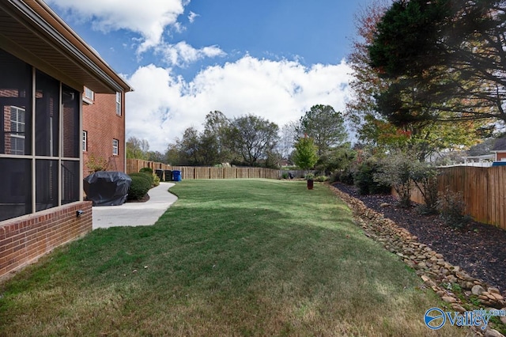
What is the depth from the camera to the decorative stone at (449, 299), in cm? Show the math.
Opposite edges: (441, 298), (456, 300)
Actual span across the view ≈ 16.8 cm
Span in pixels = √((456 − 441)² + (300 − 298)²) = 15 px
Focal length ≈ 260 px
Distance from the camera = focal length × actual span ÷ span in pixels = 260 × 16.8 ÷ 15 = 291.2 cm
